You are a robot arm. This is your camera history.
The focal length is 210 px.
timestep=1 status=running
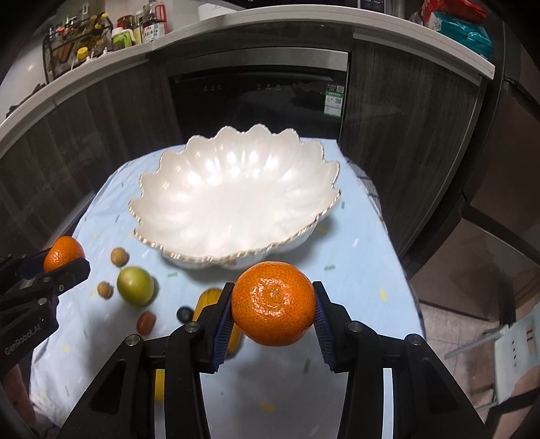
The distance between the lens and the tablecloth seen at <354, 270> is 23 cm.
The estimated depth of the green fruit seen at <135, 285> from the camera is 19 cm.
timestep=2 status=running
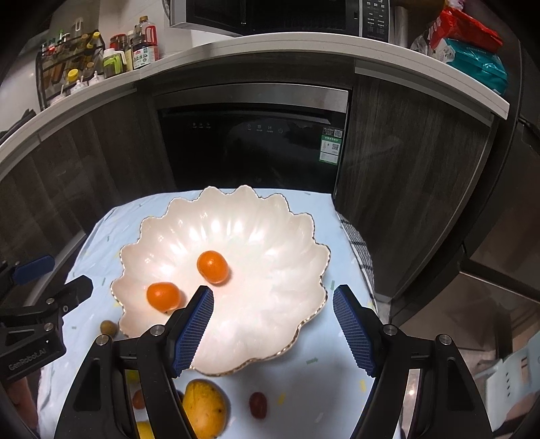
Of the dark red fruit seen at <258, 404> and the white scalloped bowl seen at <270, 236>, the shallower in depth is the dark red fruit.
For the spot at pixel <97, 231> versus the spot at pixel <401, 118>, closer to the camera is the spot at pixel <401, 118>.
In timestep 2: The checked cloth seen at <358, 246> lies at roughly 33 cm from the camera.
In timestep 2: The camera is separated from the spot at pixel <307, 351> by 22 cm.
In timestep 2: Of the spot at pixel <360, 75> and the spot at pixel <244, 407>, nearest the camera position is the spot at pixel <244, 407>.
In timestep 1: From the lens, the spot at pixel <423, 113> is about 32 cm away.
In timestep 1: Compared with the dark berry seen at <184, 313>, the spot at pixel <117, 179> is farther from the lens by 18 cm.
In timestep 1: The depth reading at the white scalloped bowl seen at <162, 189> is 29 cm.
